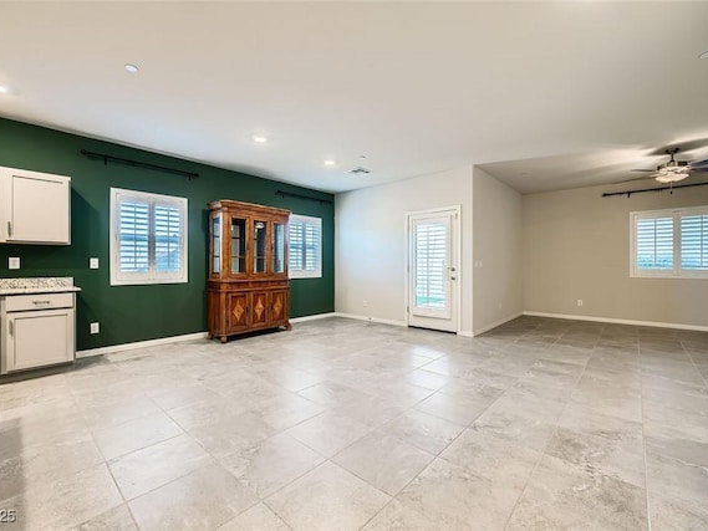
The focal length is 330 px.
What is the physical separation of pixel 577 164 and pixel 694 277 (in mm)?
3165

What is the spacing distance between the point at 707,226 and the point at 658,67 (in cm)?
504

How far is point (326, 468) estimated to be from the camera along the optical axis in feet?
6.25

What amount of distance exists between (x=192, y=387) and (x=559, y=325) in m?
6.48

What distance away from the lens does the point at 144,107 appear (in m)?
3.26

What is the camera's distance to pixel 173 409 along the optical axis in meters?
2.62

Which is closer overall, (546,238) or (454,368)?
(454,368)

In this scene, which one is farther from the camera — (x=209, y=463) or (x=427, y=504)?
(x=209, y=463)

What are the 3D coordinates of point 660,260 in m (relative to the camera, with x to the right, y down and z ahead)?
(5.72, -0.10, 6.32)

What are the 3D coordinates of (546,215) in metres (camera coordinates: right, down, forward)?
(4.29, -1.11, 7.44)

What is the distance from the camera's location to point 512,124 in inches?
148

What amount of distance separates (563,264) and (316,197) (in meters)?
5.56

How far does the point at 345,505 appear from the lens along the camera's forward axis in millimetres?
1612

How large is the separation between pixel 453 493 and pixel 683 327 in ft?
22.9

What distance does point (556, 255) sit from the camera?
24.1 ft

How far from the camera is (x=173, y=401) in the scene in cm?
278

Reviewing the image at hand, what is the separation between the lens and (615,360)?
4161mm

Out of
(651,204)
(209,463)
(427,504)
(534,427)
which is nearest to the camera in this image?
(427,504)

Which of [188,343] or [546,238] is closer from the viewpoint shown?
[188,343]

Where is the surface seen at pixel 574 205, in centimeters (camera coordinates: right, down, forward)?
(468, -128, 713)

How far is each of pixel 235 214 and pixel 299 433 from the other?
3.70 m

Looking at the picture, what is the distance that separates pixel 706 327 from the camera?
596 cm

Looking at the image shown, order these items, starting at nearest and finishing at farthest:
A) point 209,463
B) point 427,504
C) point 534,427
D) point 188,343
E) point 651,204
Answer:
point 427,504 < point 209,463 < point 534,427 < point 188,343 < point 651,204
